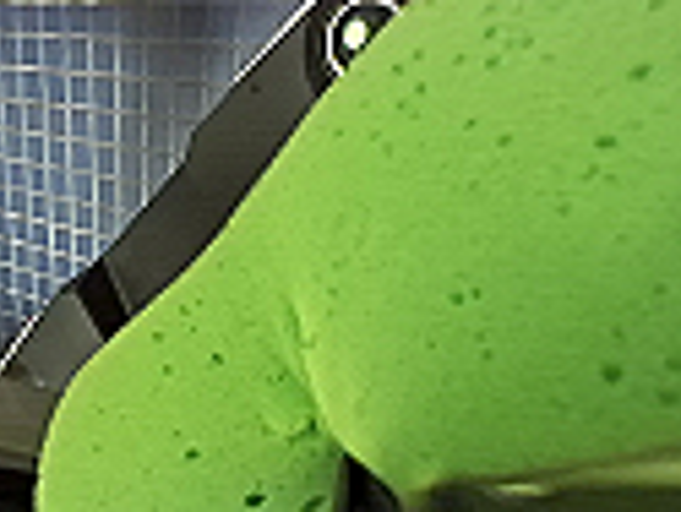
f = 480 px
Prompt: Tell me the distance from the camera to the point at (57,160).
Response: approximately 774 millimeters

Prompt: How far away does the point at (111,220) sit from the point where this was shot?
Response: approximately 765 millimeters

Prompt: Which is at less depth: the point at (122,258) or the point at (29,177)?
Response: the point at (122,258)

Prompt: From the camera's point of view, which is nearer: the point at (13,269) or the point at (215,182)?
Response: the point at (215,182)

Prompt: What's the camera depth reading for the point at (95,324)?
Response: approximately 457 millimeters

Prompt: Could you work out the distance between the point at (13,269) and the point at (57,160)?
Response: approximately 269 millimeters

